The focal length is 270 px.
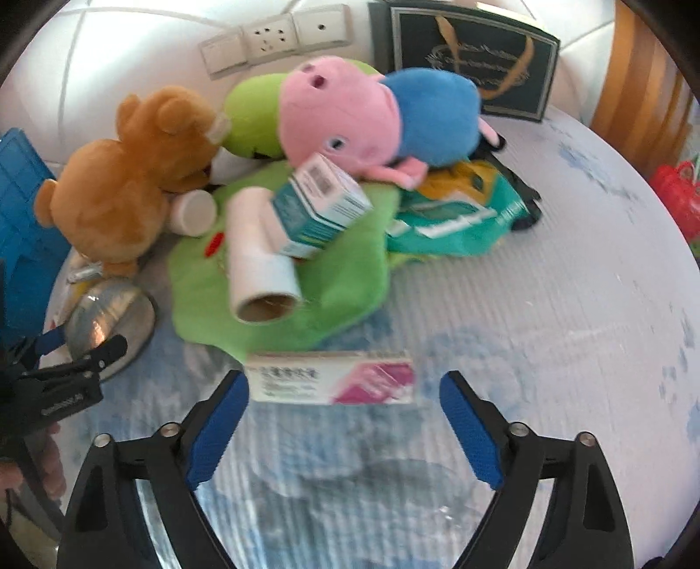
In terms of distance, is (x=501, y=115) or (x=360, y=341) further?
(x=501, y=115)

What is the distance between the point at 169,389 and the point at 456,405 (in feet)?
0.729

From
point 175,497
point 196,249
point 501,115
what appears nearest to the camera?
point 175,497

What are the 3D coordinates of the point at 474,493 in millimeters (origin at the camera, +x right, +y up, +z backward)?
(87, -131, -131)

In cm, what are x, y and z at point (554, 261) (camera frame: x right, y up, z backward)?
(19.9, 3.6, -19.8)

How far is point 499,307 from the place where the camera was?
0.189m

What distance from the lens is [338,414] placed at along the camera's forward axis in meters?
0.171

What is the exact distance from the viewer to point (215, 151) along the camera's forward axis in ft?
0.662

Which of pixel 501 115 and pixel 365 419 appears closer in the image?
pixel 365 419

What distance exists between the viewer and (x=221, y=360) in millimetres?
199

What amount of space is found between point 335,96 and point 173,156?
14.4 cm

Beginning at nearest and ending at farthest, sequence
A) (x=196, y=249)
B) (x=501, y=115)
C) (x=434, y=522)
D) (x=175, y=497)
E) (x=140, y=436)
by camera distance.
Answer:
(x=175, y=497), (x=434, y=522), (x=140, y=436), (x=196, y=249), (x=501, y=115)

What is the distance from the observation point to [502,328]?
182 millimetres

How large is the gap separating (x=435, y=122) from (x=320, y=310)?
17.3cm

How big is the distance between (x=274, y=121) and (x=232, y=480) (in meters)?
0.329

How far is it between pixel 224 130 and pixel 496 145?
0.280 metres

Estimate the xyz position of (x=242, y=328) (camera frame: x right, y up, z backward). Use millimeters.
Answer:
(-81, -23, -200)

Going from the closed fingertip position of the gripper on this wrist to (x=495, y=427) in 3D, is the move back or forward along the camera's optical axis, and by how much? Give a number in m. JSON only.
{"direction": "back", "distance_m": 0.060}

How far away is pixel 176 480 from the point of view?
0.048 meters

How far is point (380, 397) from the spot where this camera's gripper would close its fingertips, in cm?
4.1

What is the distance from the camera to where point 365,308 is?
180 mm

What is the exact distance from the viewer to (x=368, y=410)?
0.558 feet

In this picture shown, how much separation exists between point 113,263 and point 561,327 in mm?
415

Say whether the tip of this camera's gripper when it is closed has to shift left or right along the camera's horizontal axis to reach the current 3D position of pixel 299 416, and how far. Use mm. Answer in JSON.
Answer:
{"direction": "left", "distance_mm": 33}

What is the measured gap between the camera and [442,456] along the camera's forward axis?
14.8cm

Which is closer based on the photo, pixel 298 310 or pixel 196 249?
pixel 298 310

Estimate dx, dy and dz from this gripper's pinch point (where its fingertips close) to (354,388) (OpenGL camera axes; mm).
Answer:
(4, -17, -25)
